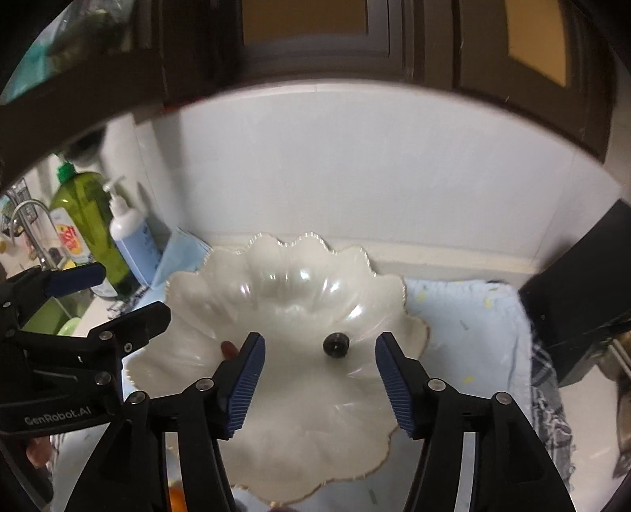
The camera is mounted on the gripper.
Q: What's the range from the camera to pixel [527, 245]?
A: Around 26.5 cm.
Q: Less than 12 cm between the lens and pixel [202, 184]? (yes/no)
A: No.
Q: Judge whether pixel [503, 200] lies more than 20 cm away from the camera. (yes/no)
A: Yes.
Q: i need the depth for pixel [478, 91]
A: I'd say 20.8 cm.
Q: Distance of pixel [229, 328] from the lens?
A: The camera is 27.4 cm from pixel [229, 328].
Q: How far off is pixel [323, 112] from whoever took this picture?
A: Depth: 21.8 cm.
